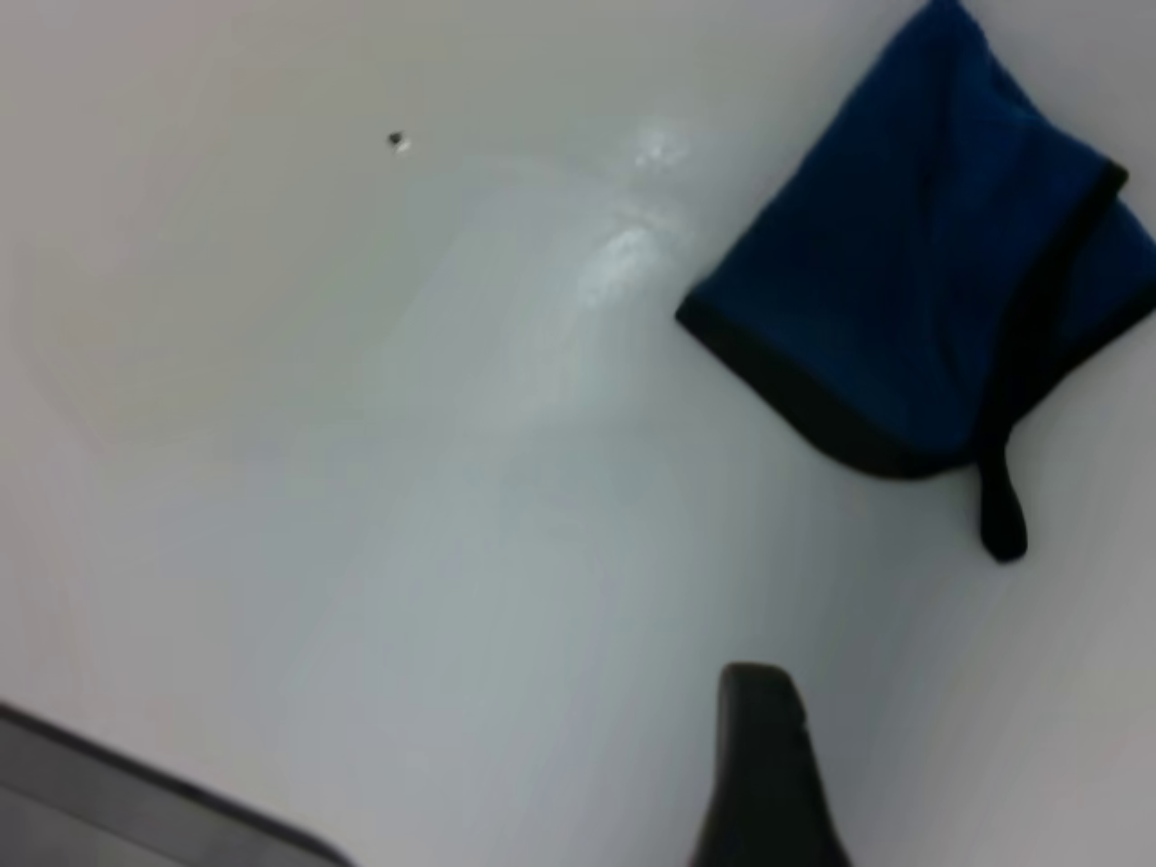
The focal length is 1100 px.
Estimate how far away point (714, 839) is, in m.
0.09
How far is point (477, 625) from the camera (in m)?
0.38
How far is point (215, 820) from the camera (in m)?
0.40
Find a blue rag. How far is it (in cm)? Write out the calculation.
Position in the image: (949, 253)
Opposite edges: (831, 454), (1081, 142)
Size in pixels = sqrt((1081 - 831)^2 + (454 - 142)^2) = 400 px
Real size: about 11.4 cm
Depth = focal length * real size / size in pixels = 1100 * 11.4 / 400 = 31.4 cm
